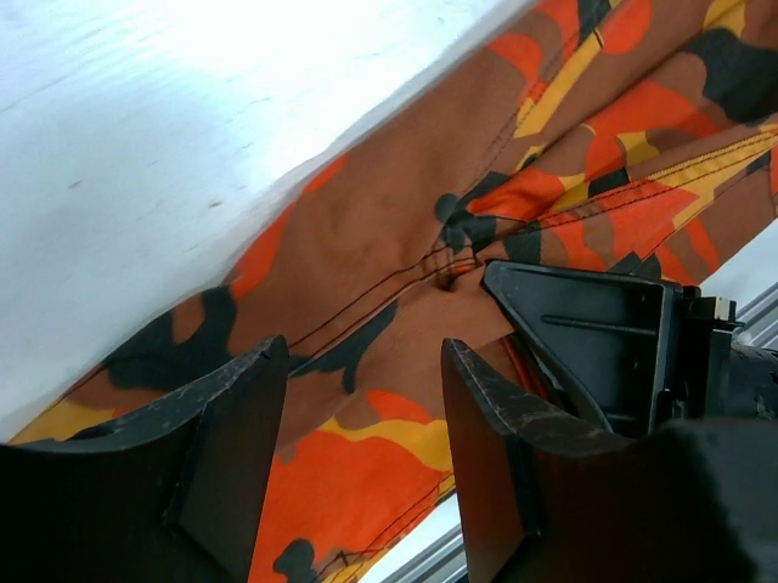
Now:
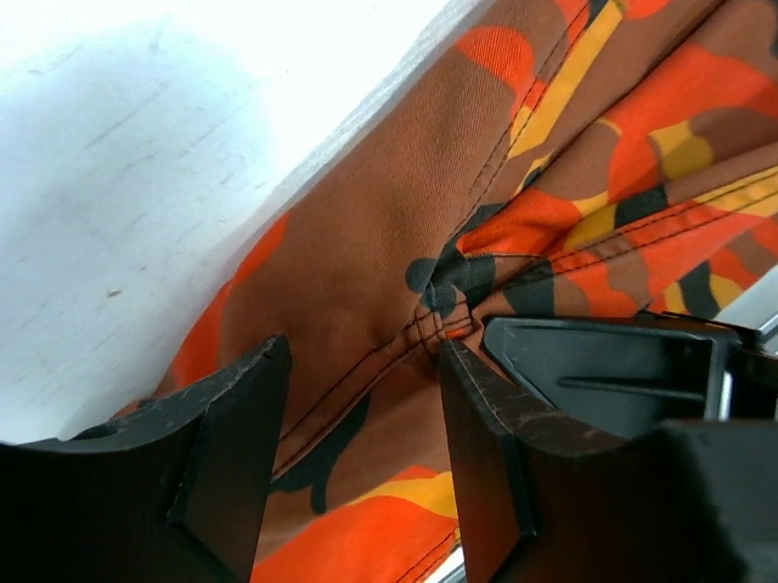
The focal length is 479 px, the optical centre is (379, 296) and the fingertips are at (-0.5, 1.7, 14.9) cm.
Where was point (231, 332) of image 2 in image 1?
[290, 242]
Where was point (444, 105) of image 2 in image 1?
[476, 81]
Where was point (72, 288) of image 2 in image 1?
[184, 194]
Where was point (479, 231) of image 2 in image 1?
[487, 196]
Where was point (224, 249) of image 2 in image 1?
[295, 174]
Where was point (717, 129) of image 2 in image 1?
[663, 138]
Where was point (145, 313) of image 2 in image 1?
[232, 225]
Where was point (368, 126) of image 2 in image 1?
[418, 95]
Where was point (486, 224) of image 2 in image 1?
[493, 190]
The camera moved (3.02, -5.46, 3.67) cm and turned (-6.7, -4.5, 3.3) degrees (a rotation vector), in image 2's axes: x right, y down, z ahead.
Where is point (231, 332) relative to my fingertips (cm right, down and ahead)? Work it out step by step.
Same point in image 1: (290, 242)
Lens distortion: small
With the camera's turn undone = (290, 242) rotated by (6.7, 4.5, -3.3) degrees = (323, 189)
Parallax in y = 189 − 332 = -143 px
Pixels from centre = 189 − 296 = -107 px
Depth = (focal length × move down − pixels from centre × move ahead) ÷ parallax = (479 × (-5.46) − (-107) × 3.67) ÷ (-143) = (-2615.34 − (-392.69)) ÷ (-143) = -2222.65 ÷ (-143) = 15.5 cm
Right of the camera = (x − centre x) × depth ÷ focal length = (231 − 379) × 15.5 ÷ 479 = -4.8 cm
Down from the camera = (y − centre y) × depth ÷ focal length = (332 − 296) × 15.5 ÷ 479 = 1.2 cm
From the fingertips = (right, down, depth) − fingertips = (-4.8, 1.2, 15.5) − (-0.5, 1.7, 14.9) = (-4.3, -0.5, 0.6) cm
Between the fingers? maybe
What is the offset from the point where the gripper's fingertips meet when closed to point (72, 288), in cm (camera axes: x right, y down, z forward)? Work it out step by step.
Same point in image 1: (184, 194)
Lens distortion: small
With the camera's turn undone = (184, 194) rotated by (6.7, 4.5, -3.3) degrees = (214, 148)
Parallax in x = 214 − 72 = 142 px
Pixels from centre = 214 − 379 = -165 px
Depth = (focal length × move right − pixels from centre × move ahead) ÷ parallax = (479 × 3.02 − (-165) × 3.67) ÷ 142 = (1446.58 − (-605.55)) ÷ 142 = 2052.13 ÷ 142 = 14.5 cm
Right of the camera = (x − centre x) × depth ÷ focal length = (72 − 379) × 14.5 ÷ 479 = -9.3 cm
Down from the camera = (y − centre y) × depth ÷ focal length = (288 − 296) × 14.5 ÷ 479 = -0.2 cm
From the fingertips = (right, down, depth) − fingertips = (-9.3, -0.2, 14.5) − (-0.5, 1.7, 14.9) = (-8.8, -1.9, -0.4) cm
Between the fingers? no
